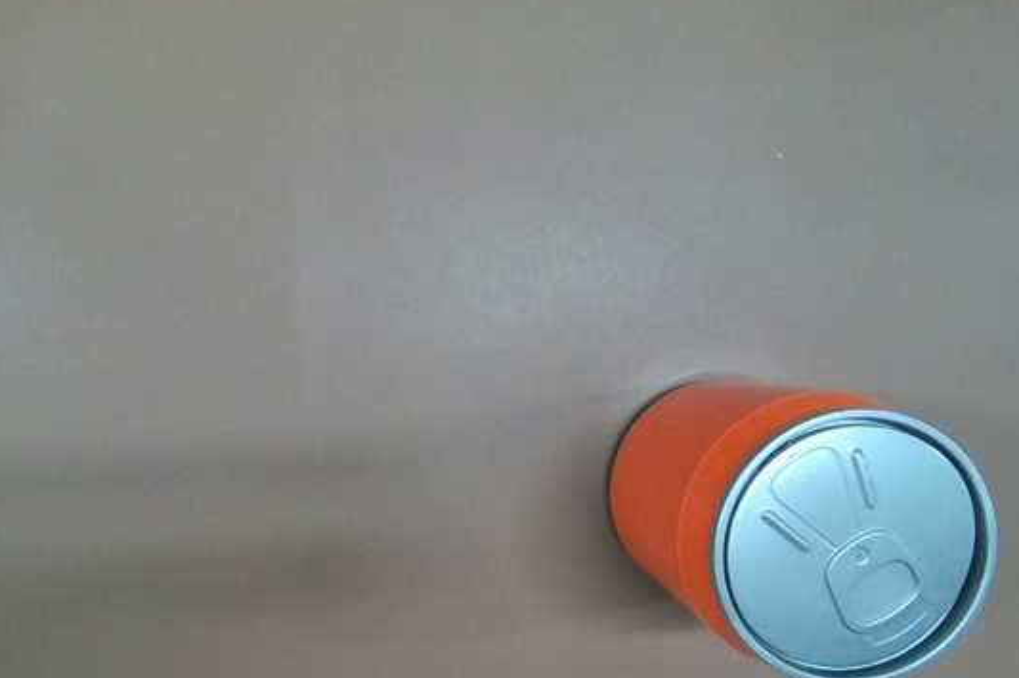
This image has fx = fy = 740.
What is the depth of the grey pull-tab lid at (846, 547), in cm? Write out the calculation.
True span ≈ 16.2 cm
Endpoints: (715, 547), (995, 547)
Span in pixels = 995 - 715 = 280 px
Depth = focal length × true span / span in pixels = 740 × 16.2 / 280 = 42.8 cm
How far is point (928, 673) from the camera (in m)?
0.651
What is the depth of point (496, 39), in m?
0.585
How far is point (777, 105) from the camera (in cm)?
59.3
